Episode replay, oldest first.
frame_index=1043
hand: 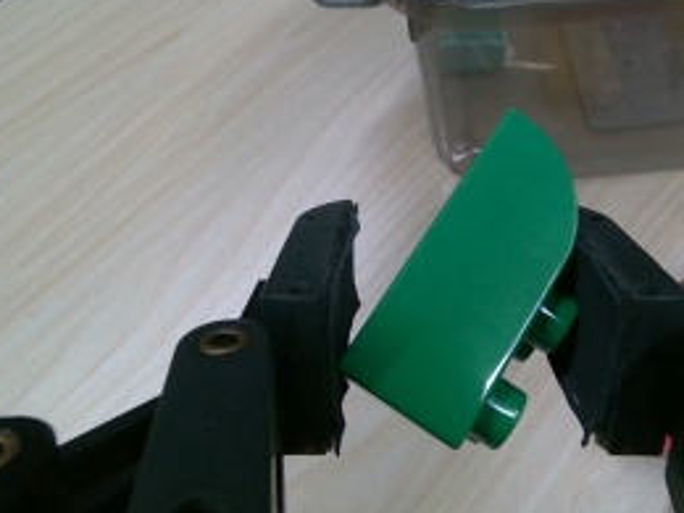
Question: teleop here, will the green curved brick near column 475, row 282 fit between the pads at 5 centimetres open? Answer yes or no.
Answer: Yes

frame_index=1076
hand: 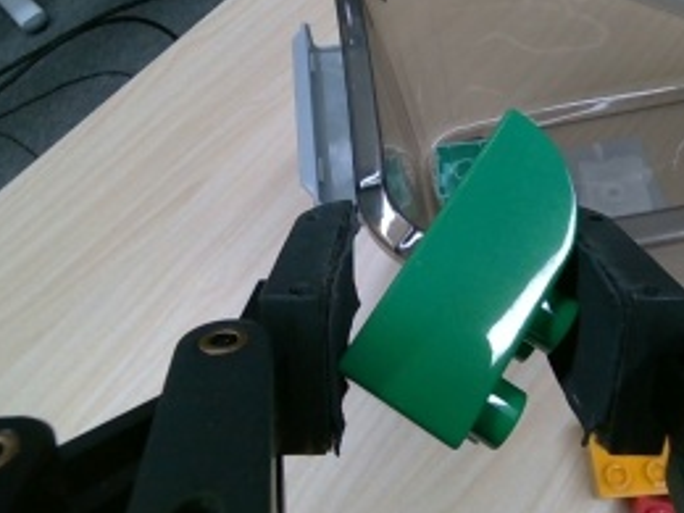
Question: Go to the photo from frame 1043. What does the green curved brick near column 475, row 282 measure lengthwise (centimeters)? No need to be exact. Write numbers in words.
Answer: Five centimetres

